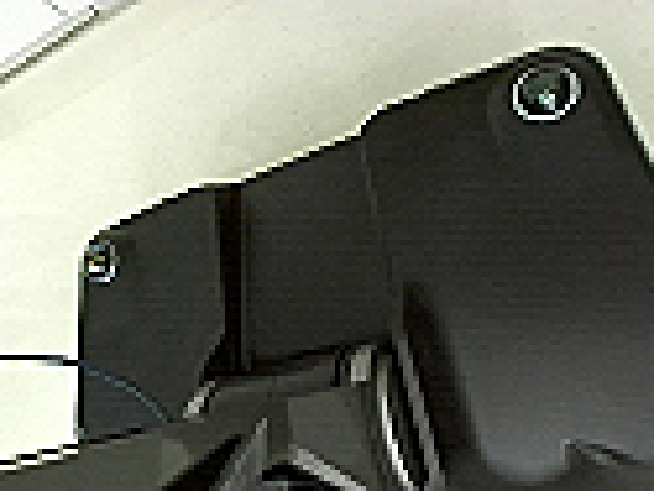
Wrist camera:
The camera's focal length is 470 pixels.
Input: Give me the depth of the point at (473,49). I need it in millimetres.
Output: Looks like 735 mm.
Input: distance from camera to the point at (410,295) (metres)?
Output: Roughly 0.409 m from the viewpoint.
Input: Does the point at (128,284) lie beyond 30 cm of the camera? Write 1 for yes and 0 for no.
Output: 1
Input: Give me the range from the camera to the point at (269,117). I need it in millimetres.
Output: Looks like 861 mm.
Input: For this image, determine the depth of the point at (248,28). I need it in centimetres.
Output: It's 90.7 cm away.
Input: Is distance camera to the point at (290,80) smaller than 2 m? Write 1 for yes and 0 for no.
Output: 1
